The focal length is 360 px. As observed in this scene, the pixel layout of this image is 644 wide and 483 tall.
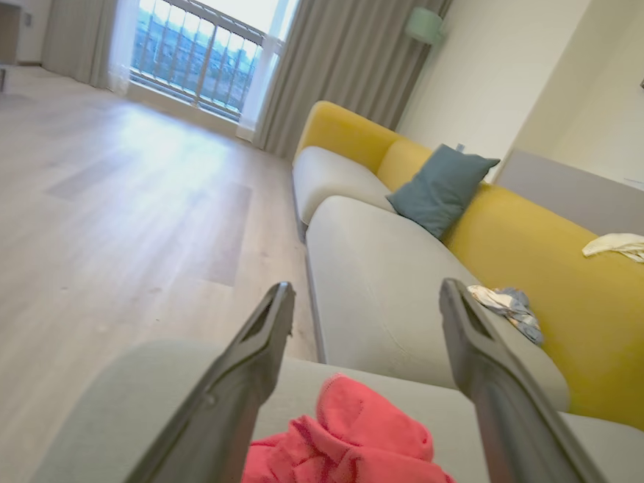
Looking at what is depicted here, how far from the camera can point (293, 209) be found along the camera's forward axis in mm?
2316

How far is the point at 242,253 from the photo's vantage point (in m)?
1.573

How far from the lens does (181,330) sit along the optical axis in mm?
1057

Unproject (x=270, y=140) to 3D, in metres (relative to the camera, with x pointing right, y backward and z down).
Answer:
(-0.496, -3.613, -0.984)

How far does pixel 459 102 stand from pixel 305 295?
6.687ft

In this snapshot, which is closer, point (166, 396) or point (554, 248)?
point (166, 396)

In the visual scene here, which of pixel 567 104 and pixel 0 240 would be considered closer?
pixel 0 240

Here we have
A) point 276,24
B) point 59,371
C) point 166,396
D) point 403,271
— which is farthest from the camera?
point 276,24

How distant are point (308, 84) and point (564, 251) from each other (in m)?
2.968

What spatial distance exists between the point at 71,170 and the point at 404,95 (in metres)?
2.954

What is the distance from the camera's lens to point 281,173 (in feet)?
9.921

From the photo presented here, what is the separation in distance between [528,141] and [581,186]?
0.715 meters

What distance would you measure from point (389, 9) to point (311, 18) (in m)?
0.727

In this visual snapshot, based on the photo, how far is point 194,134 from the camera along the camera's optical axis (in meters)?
3.062

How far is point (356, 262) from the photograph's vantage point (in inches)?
41.06

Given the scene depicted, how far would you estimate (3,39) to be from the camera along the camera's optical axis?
2002 mm

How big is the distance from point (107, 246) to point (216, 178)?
1.102 meters

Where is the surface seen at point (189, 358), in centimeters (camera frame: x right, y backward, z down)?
(-16.6, -48.7, 14.8)

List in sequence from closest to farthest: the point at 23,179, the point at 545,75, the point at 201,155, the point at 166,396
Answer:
the point at 166,396 → the point at 23,179 → the point at 545,75 → the point at 201,155

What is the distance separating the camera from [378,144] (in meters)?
2.798

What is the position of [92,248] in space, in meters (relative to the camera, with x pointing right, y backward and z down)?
(-0.728, -1.246, 0.021)

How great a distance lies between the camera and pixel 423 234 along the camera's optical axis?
147.2 cm

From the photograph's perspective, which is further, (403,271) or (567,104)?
(567,104)
